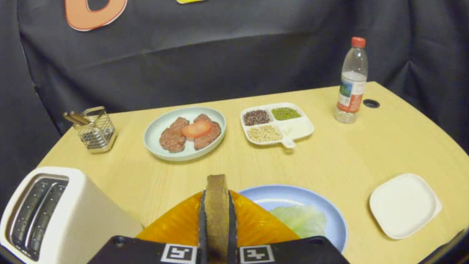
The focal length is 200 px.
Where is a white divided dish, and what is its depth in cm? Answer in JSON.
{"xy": [300, 129], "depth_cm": 42.9}
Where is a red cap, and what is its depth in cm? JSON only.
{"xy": [359, 43], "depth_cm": 33.6}
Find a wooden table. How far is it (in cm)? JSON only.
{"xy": [356, 157], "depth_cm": 32.8}
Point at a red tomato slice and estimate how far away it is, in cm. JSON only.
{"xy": [196, 129], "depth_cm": 46.2}
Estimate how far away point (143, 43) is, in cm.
62.8
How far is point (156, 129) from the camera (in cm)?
49.2
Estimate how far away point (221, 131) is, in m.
0.459
